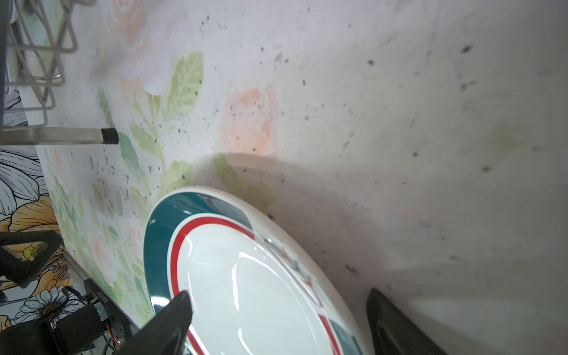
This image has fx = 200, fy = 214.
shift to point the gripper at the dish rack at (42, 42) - 333 millimetres left / 132 millimetres up
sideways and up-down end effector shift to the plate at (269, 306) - 7 millimetres left / 37 millimetres down
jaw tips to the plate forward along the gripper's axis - 22 millimetres
